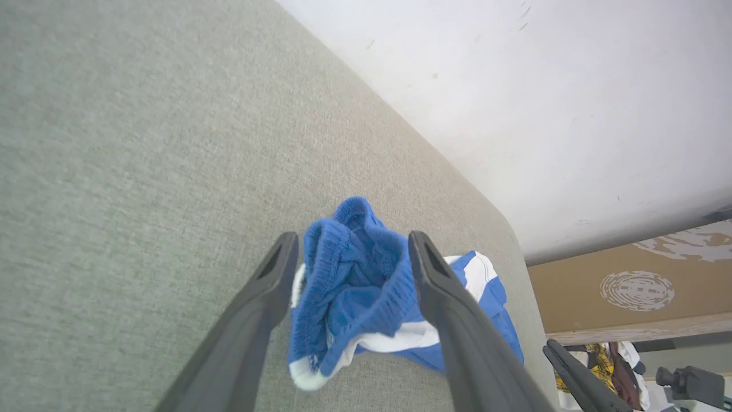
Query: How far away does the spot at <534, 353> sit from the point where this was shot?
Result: Around 408mm
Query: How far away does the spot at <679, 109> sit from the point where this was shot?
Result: Around 541mm
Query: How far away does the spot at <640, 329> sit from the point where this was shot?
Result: Around 809mm
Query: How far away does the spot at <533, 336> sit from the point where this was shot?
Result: Around 433mm
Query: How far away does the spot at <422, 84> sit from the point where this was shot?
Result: Around 537mm
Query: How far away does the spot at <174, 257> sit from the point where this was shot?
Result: Around 135mm
